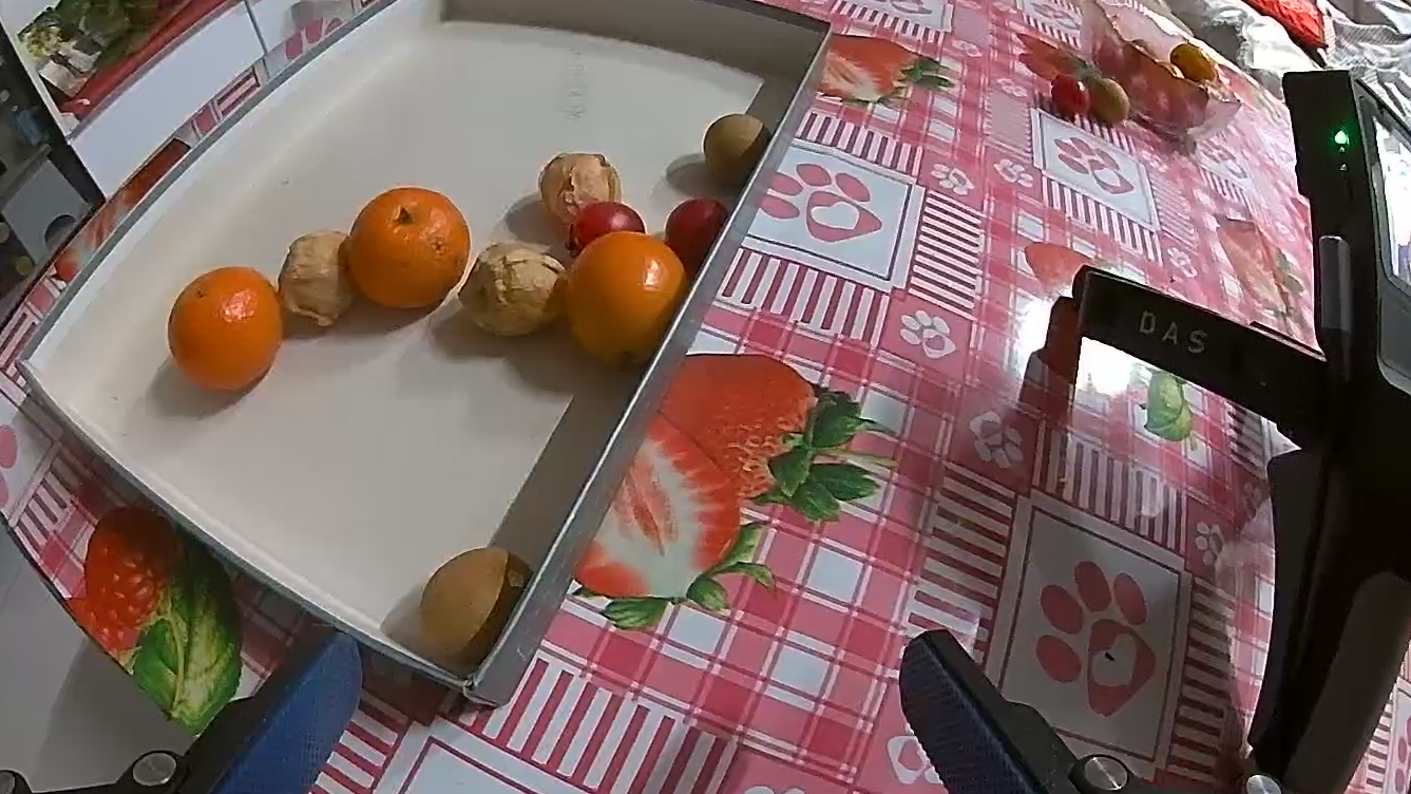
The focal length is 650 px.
check: width of the pale walnut-like fruit at pixel (512,291) < 40 mm? (yes/no) yes
